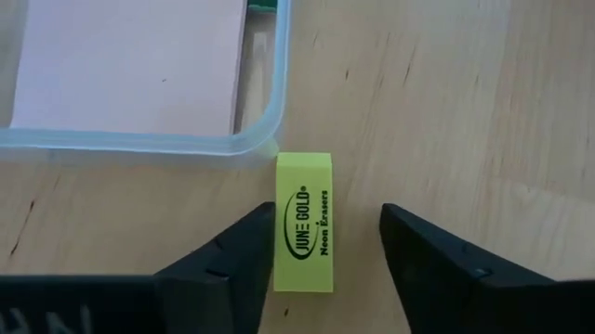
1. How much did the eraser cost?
I can't tell what the eraser cost from the photo.
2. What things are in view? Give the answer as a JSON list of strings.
["yellow-green eraser", "clear plastic container", "pale flat item in the container", "black gripper fingers", "wooden surface"]
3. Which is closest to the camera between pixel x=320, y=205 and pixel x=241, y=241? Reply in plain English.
It's pixel x=241, y=241.
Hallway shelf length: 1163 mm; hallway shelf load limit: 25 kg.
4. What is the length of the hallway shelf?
The hallway shelf is 1163 mm long.
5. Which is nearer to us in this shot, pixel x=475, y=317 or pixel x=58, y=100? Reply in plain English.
pixel x=475, y=317
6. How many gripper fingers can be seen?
There are two gripper fingers in view.
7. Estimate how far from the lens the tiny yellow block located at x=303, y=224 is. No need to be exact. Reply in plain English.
About 10 cm from the camera.
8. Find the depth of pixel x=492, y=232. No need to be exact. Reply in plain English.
About 11 cm from the camera.
